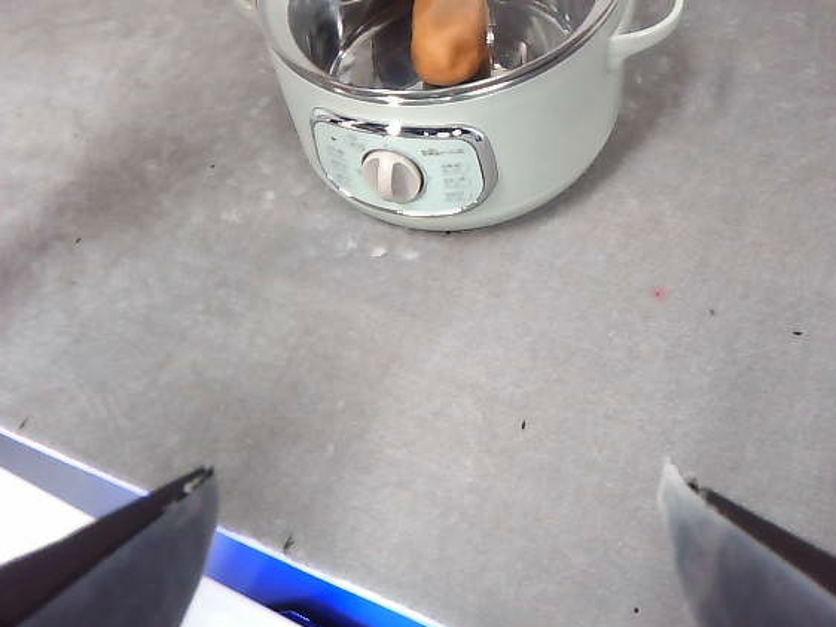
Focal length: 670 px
In gripper coordinates, how is the potato near [448, 37] offset from the fingertips? left: 0 cm / up: 11 cm / forward: 39 cm
Teleop check: in the wrist view, should I jog up or down to line up with the pot near [560, 134], and how far? up: 5 cm
What is the forward (approach-axis) distance from the jaw tips to the pot near [560, 134]? 34 cm
side-to-side offset of the pot near [560, 134] from fingertips right: 7 cm
